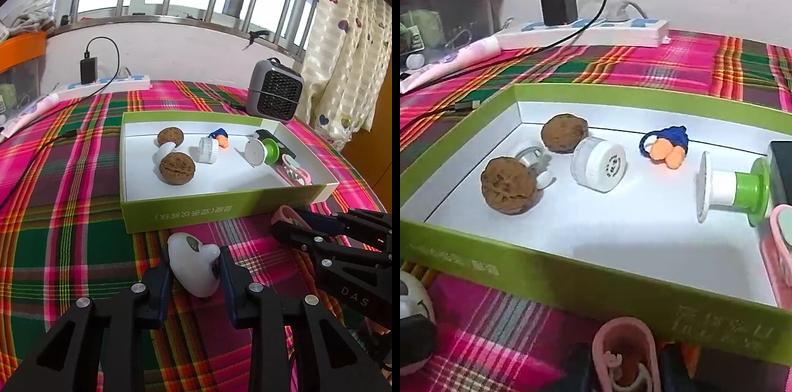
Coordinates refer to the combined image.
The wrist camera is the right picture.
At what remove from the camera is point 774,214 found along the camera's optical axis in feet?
0.45

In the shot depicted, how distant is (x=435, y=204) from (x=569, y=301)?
115 mm

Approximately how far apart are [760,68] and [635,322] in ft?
1.19

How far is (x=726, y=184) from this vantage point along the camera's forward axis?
15.1cm

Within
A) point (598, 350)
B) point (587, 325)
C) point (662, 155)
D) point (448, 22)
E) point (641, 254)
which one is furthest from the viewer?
point (448, 22)

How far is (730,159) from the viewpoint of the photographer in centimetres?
20.6

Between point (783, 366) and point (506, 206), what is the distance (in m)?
0.15

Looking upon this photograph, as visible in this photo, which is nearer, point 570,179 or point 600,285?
point 600,285

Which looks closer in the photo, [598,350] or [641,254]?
[598,350]

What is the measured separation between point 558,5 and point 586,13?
0.510 ft

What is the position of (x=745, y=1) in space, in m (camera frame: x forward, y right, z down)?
(0.467, 0.224, -0.326)

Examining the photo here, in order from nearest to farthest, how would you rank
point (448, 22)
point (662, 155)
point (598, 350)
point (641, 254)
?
point (598, 350) < point (641, 254) < point (662, 155) < point (448, 22)

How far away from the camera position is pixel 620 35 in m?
0.42

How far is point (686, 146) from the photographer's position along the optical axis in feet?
0.65

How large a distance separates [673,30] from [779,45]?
0.576 feet

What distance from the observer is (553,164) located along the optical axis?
0.22 m

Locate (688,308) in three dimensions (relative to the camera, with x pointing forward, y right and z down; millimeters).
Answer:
(103, 29, 34)

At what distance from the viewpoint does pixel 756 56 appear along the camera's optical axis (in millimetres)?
399

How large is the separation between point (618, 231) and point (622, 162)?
42mm

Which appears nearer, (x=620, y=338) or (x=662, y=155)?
(x=620, y=338)

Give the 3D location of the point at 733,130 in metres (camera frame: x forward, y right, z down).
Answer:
(0.208, 0.085, -0.044)

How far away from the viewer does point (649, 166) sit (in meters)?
0.21

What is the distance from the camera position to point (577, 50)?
0.43 meters
